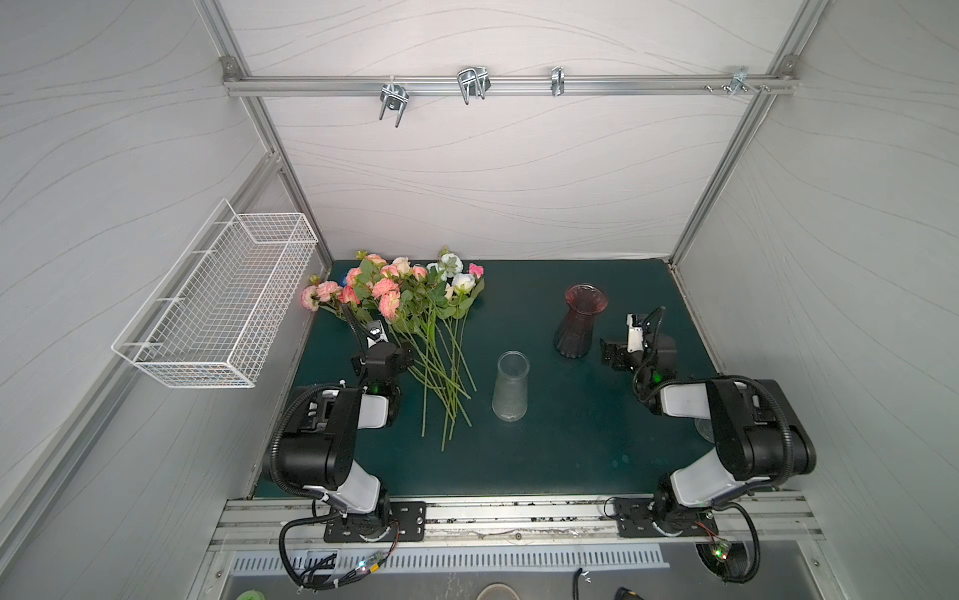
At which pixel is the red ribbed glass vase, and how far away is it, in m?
(575, 342), 0.950 m
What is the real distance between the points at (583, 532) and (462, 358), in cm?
47.8
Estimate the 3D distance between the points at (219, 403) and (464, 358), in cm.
54.7
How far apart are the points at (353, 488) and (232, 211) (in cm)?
61.4
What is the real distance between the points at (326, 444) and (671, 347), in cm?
64.6
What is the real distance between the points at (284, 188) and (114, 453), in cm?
71.7
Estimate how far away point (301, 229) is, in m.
0.777
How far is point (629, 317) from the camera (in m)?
0.884
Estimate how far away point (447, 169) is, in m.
1.006
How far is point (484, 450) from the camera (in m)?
0.850
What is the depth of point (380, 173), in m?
1.030
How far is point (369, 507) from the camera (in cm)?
62.6
